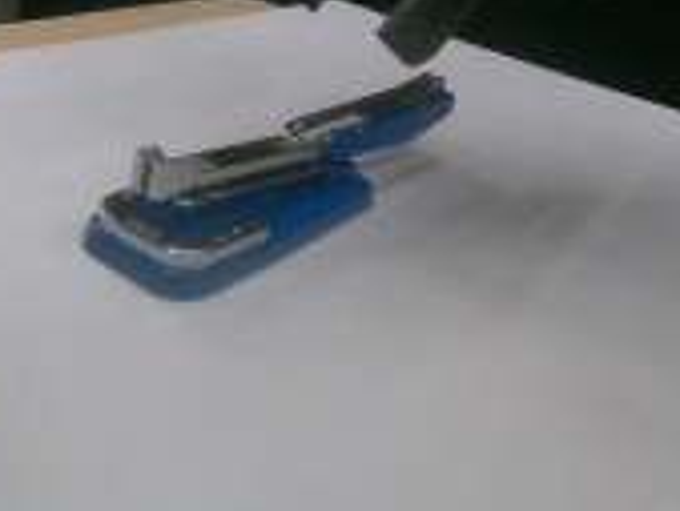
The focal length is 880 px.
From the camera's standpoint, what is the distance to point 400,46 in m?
0.333

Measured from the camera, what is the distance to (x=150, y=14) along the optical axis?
2.057 feet

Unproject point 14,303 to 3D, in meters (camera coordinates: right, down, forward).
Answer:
(-0.108, 0.016, 0.278)

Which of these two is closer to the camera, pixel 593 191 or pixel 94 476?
pixel 94 476

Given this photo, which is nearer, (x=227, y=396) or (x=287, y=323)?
(x=227, y=396)

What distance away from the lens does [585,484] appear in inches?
10.48

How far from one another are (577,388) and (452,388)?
4.7 centimetres

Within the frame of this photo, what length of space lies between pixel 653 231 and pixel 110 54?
12.10 inches

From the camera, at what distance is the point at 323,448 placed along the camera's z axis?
0.252 metres

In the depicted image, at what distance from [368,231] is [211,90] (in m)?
0.157

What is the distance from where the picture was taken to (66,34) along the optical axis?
55.8 cm

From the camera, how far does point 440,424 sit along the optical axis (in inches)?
10.82

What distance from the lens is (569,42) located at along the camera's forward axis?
0.874m

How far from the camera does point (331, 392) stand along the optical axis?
27.7 centimetres

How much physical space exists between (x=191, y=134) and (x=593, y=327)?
0.206 m

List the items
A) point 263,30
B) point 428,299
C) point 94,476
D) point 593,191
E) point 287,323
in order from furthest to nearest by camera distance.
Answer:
1. point 263,30
2. point 593,191
3. point 428,299
4. point 287,323
5. point 94,476

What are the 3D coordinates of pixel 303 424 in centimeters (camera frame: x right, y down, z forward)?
(-1.2, 5.0, 25.9)

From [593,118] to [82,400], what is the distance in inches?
16.89

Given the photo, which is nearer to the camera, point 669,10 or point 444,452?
point 444,452

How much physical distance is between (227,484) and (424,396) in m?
0.080

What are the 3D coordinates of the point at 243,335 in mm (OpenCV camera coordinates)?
(-33, 27, 291)

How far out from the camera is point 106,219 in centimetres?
31.1

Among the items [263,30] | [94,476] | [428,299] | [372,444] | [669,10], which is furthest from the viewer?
[669,10]
